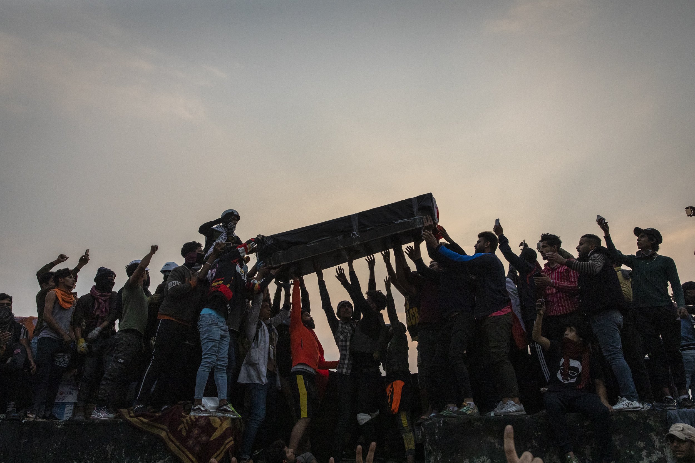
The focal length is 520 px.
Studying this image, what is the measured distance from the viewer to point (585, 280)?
645 cm

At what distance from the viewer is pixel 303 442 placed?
6.75m

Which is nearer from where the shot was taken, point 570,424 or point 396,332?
point 570,424

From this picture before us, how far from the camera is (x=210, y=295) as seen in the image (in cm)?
648

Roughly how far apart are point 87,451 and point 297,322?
2.97 meters

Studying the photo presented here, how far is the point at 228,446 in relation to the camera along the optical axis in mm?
5852

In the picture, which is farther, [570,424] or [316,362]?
[316,362]

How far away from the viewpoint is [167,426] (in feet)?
19.2

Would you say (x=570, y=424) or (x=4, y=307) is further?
(x=4, y=307)

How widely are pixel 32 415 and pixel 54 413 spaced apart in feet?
1.15

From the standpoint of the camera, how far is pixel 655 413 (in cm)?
559

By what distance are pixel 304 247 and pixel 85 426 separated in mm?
3498

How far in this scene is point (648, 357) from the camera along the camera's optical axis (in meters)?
6.79

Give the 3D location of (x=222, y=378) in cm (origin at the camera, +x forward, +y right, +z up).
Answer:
(623, -151, -177)

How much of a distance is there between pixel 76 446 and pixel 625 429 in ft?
20.4

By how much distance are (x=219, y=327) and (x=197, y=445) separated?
135 centimetres

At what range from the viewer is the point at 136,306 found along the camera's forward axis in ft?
23.0

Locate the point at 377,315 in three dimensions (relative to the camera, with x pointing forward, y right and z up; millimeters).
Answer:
(7473, 429, -1226)

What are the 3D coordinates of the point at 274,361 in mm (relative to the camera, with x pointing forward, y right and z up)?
(7160, -1010, -1812)

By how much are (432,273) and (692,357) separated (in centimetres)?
387

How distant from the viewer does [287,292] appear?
8203 mm
